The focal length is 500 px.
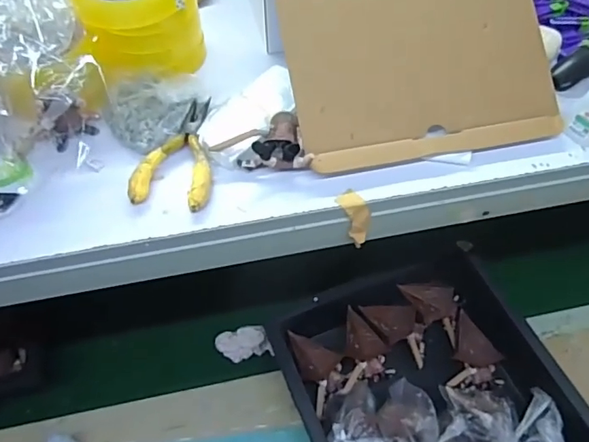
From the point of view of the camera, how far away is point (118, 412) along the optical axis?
2.269ft

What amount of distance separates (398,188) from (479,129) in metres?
0.10

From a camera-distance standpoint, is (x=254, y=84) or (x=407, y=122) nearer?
(x=407, y=122)

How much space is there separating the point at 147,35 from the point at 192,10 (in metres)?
0.06

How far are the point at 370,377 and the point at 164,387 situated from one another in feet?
0.95

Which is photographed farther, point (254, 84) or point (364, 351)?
point (364, 351)

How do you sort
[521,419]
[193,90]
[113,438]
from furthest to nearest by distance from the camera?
[113,438]
[521,419]
[193,90]

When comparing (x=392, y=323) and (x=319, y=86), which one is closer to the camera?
(x=319, y=86)

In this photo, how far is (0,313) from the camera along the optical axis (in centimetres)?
71.3

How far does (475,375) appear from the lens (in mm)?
668

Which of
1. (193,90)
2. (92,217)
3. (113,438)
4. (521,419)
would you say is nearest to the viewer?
(92,217)

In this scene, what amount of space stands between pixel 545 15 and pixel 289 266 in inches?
17.89

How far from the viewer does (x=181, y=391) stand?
0.70 m

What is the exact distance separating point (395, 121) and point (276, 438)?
443mm

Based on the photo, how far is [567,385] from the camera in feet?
1.97

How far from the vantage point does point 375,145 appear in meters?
0.43

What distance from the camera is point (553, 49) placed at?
1.694ft

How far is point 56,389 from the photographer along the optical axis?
26.23 inches

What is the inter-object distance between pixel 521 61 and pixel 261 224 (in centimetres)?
28.5

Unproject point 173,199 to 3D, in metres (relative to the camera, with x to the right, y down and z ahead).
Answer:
(-0.102, -0.018, 0.422)

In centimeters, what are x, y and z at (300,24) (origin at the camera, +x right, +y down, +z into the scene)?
(0.6, -17.2, 43.6)

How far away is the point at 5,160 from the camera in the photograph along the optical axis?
0.44 metres

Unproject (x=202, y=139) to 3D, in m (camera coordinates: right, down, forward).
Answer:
(-0.080, -0.071, 0.434)
